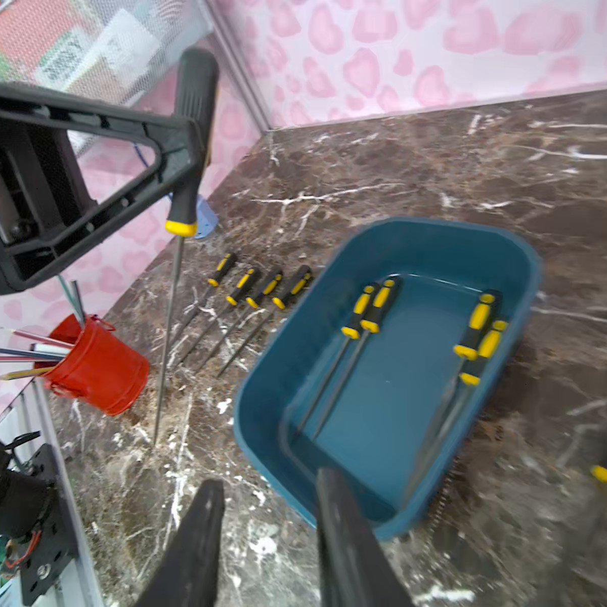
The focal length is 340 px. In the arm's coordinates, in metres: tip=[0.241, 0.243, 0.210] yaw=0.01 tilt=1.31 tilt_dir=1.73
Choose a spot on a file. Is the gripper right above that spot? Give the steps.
File: at (195, 95)
Going straight down, the gripper lands at: (422, 604)
Gap right in the picture ≈ 0.007 m (as if seen from straight overhead; perspective puts the point's pixel left of the landing spot)
Gap up in the picture ≈ 0.112 m
Picture right, in the arm's axes = (cos(yaw), sin(yaw)) = (cos(0.01), sin(0.01)) = (1.000, 0.010)
Picture up, in the arm's axes = (-sin(yaw), cos(yaw)) = (-0.010, 1.000)
Move = gap right · picture right + gap up · picture up = 0.007 · (1.000, 0.010) + 0.112 · (-0.010, 1.000) = (0.006, 0.112) m
Goal = tip + move = (0.241, 0.243) + (0.006, 0.112) = (0.247, 0.355) m
Length of the move = √(0.006² + 0.112²) = 0.112 m
Lined up (within 0.02 m)? 0.112 ≥ 0.02, so no
